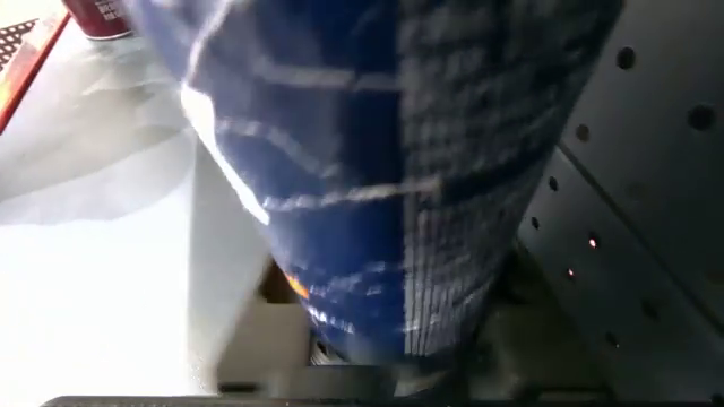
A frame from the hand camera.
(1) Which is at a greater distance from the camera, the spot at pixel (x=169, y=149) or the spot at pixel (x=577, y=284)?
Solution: the spot at pixel (x=169, y=149)
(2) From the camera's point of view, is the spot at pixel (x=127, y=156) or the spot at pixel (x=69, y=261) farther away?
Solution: the spot at pixel (x=127, y=156)
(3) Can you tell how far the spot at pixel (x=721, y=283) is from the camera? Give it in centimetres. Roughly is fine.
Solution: 8 cm
